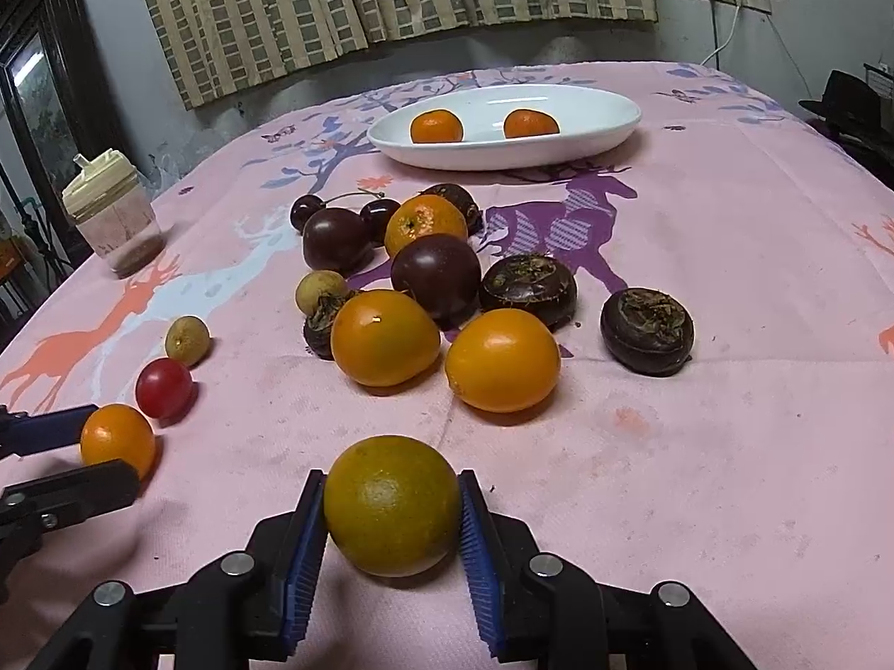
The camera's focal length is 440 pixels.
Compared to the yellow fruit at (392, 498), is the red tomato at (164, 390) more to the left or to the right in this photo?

left

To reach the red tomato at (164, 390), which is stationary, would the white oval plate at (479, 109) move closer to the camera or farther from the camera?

closer

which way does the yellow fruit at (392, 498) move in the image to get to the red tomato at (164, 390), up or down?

up

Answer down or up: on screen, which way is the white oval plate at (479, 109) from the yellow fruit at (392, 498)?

up

